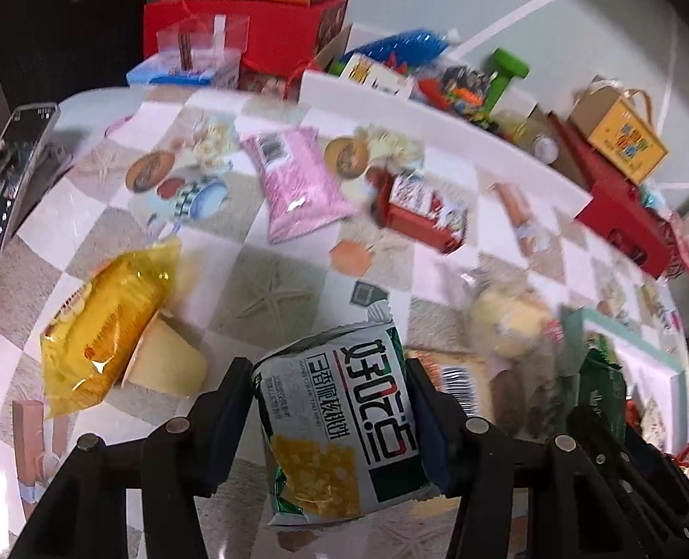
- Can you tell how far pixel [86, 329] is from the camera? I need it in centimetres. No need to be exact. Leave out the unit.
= 11
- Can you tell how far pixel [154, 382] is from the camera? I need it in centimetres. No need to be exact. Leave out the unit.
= 13
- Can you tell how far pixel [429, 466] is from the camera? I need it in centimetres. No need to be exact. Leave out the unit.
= 8
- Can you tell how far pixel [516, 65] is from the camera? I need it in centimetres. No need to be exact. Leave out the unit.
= 41
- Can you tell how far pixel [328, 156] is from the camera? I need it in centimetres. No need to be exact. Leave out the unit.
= 26
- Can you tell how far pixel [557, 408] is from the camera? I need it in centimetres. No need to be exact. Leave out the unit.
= 20
